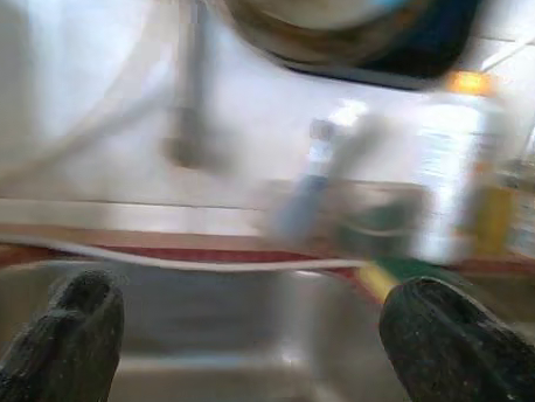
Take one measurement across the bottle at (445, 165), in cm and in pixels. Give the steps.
Physical size ≈ 8.6 cm
Opposite edges: (420, 160), (488, 174)
Size in pixels = sqrt((488 - 420)^2 + (174 - 160)^2) = 69 px
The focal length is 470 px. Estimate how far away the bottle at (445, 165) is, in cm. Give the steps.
Depth = focal length * physical size / size in pixels = 470 * 8.6 / 69 = 58.6 cm
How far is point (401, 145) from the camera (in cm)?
63.5
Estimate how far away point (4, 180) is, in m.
0.571
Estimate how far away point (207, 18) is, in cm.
54.4
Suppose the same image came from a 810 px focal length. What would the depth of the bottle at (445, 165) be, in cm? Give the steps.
Depth = focal length * physical size / size in pixels = 810 * 8.6 / 69 = 101.0 cm
